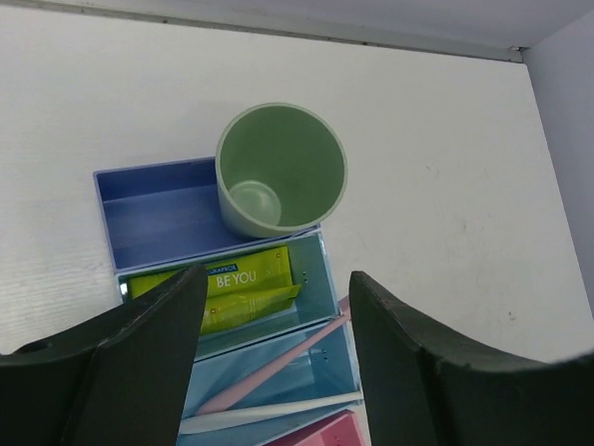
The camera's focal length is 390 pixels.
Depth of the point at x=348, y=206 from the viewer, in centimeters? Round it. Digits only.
45
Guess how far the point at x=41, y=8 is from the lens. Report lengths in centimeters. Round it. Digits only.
35
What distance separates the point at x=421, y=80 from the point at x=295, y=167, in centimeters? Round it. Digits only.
32
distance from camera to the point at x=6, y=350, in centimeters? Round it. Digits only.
29
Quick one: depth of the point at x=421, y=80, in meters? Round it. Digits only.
0.54
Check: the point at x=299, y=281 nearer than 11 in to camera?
No
